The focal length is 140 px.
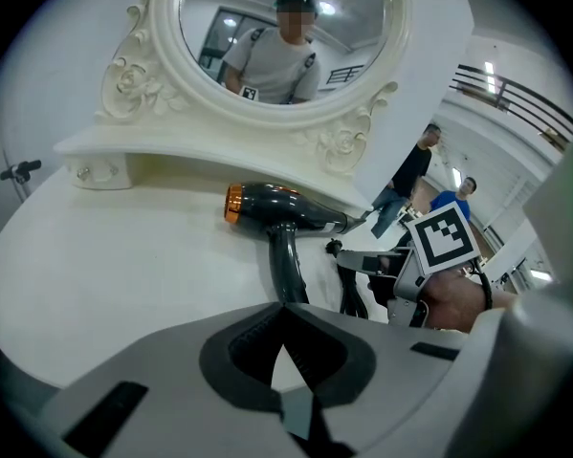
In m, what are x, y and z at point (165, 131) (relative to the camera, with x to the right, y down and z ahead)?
(-0.238, -0.197, 0.201)

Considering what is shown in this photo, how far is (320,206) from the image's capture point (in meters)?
0.256

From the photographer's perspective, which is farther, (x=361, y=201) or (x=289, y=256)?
(x=361, y=201)

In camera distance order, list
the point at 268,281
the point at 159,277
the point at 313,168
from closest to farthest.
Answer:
the point at 159,277, the point at 268,281, the point at 313,168

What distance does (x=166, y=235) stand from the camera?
166 millimetres

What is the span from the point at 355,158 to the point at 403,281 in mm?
366

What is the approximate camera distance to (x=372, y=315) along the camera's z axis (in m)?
0.227

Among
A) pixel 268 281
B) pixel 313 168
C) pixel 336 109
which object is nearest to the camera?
pixel 268 281

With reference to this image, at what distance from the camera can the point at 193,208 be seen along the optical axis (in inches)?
8.56

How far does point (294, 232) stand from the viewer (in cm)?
21.0

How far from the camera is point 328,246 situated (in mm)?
282

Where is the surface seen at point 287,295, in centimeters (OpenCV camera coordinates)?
(0.2, 8.2, 16.7)

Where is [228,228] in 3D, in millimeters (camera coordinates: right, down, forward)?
(-94, -2, 223)

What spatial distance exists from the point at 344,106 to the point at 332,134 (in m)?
0.074

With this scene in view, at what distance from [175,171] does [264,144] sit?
0.670 feet

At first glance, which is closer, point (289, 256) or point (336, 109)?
point (289, 256)

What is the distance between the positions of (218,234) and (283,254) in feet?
0.345

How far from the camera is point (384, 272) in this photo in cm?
17.1

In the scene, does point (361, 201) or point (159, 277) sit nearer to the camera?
point (159, 277)

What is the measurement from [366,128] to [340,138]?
9.4 centimetres

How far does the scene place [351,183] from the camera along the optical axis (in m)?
0.455

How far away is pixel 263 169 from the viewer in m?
0.243

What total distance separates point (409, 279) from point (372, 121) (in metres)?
0.421
